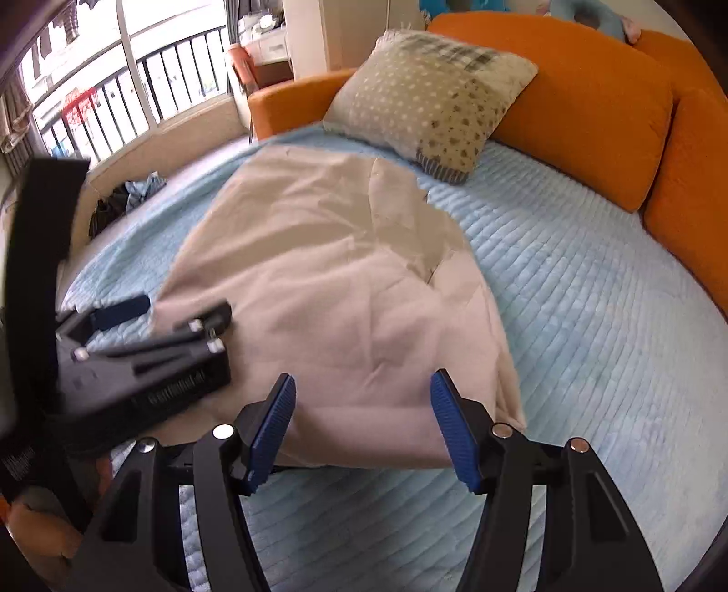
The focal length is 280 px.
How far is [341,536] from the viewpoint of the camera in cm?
18.1

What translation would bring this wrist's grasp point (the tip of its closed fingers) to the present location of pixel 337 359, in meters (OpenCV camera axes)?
(-0.015, -0.008, 0.012)

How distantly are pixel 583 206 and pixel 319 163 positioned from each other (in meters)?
0.528

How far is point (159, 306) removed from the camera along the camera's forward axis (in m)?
0.186

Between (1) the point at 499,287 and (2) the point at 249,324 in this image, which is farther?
(1) the point at 499,287

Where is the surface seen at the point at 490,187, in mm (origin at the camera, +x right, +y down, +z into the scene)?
(233, -214, 445)

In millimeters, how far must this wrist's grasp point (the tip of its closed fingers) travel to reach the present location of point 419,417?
31

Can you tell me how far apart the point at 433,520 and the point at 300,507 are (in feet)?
0.389

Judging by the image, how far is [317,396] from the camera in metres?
0.130

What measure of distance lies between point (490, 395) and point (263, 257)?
0.185m

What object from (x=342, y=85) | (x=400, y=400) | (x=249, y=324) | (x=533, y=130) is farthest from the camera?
(x=342, y=85)

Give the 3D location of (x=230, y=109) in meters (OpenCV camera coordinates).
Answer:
(-1.107, -1.611, 1.712)

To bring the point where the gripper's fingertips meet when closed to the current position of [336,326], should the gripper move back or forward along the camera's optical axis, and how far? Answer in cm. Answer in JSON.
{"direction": "forward", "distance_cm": 2.4}

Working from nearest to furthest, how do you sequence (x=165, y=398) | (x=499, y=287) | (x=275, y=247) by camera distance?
(x=165, y=398) → (x=275, y=247) → (x=499, y=287)

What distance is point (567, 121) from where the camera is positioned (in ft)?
1.268

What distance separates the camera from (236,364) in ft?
0.467

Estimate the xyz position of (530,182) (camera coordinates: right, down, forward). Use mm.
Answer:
(339, -247, 459)

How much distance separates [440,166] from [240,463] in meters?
0.487

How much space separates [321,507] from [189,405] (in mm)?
182

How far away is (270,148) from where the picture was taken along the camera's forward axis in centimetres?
28.9

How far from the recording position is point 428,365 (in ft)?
0.426

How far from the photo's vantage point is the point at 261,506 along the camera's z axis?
19.8cm

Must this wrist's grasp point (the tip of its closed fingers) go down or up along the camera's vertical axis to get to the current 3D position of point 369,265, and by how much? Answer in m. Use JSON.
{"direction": "up", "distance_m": 0.063}

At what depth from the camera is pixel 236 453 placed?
0.230ft

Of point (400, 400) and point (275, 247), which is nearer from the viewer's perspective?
point (400, 400)

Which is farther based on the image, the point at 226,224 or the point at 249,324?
the point at 226,224

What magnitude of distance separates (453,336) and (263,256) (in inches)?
6.10
